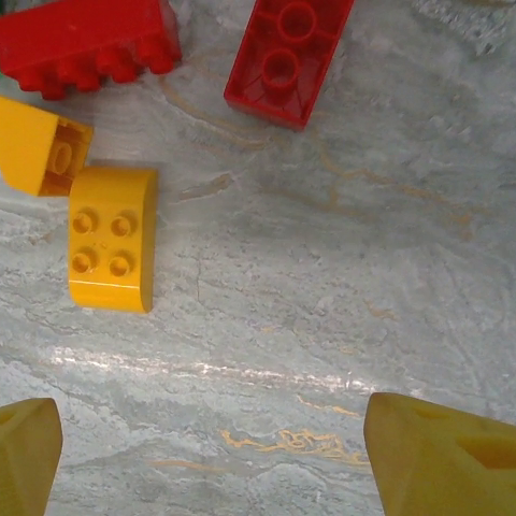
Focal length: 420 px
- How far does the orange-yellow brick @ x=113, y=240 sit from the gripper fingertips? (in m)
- Close to 0.095 m.
